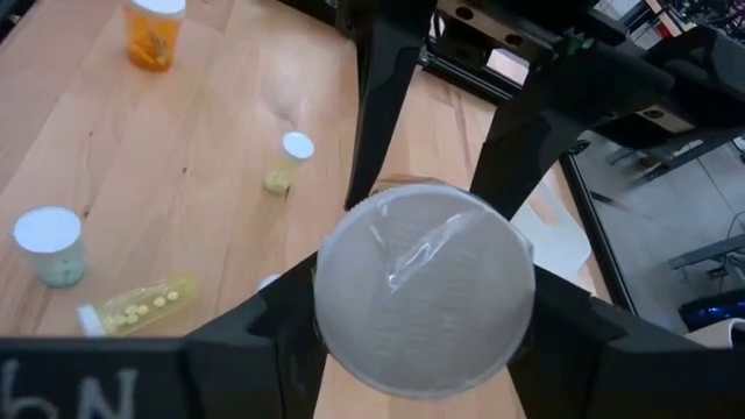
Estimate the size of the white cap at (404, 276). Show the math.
Physical span ≈ 4.5 cm
Endpoints: (340, 221), (507, 363)
Span in pixels = √((507 - 340)² + (363 - 221)²) = 219 px
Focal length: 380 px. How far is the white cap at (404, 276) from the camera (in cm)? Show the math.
Distance from the camera = focal length · physical span / span in pixels = 380 · 4.5 / 219 = 7.8 cm
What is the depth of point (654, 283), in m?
2.283
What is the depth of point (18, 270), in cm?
22.5
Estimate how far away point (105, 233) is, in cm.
25.9
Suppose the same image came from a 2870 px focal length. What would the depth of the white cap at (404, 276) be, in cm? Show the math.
Distance from the camera = focal length · physical span / span in pixels = 2870 · 4.5 / 219 = 59.0 cm
